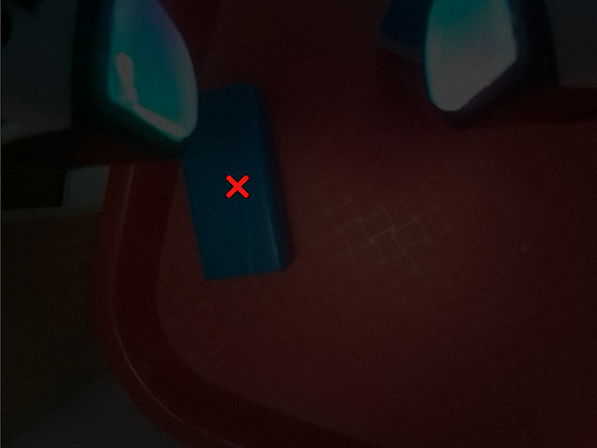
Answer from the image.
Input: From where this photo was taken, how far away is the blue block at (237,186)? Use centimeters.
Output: Roughly 9.8 centimeters.
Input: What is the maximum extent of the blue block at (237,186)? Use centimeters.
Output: Roughly 6.0 centimeters.
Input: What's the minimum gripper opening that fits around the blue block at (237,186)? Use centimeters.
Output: Roughly 3.1 centimeters.
